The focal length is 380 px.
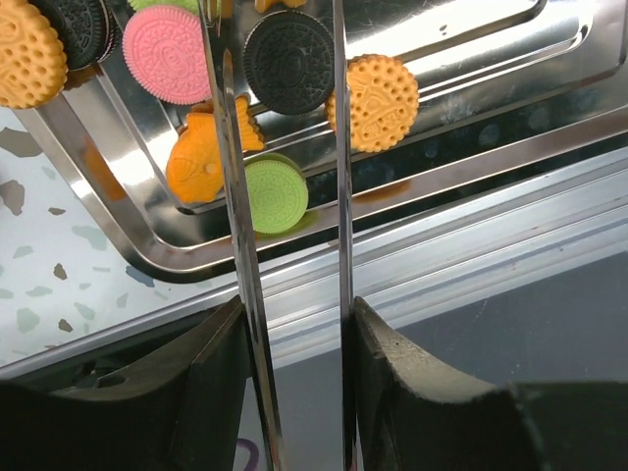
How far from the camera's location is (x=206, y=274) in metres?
0.244

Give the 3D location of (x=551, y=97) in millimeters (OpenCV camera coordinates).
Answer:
(132, -80, 215)

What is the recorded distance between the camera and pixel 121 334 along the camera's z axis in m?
0.276

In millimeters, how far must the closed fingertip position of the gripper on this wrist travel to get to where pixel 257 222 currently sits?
90

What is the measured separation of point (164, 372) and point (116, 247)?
0.574 feet

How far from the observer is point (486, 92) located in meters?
0.210

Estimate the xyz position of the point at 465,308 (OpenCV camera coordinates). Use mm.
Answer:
(112, 54, 294)

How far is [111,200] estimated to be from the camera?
0.213 m

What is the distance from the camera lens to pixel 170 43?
0.168 metres

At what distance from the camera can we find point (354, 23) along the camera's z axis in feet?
0.607

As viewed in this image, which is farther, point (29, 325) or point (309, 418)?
point (309, 418)

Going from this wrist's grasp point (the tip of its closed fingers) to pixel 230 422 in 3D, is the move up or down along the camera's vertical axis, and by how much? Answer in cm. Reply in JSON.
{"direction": "down", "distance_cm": 2.6}

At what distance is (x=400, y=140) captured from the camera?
220 mm

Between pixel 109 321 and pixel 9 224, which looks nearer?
pixel 9 224

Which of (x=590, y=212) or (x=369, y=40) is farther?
(x=590, y=212)

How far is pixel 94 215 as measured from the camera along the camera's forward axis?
0.697 ft

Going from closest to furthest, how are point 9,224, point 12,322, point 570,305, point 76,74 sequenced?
point 76,74, point 9,224, point 12,322, point 570,305

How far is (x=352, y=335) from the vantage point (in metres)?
0.118

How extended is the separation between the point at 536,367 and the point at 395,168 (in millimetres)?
245

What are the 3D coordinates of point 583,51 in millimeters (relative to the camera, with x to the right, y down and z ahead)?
(141, -101, 203)

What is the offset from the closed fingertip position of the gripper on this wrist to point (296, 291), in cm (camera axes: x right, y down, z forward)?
(-0.8, 1.3, 12.2)

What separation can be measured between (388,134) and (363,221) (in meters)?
0.056

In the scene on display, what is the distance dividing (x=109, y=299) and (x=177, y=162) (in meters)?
0.125

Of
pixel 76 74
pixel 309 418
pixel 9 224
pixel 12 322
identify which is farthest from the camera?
pixel 309 418

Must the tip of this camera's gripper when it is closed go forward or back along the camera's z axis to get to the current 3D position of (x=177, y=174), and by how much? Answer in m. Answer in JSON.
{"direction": "forward", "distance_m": 0.050}

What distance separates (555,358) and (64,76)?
40.6 centimetres

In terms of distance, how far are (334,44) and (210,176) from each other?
3.53 inches
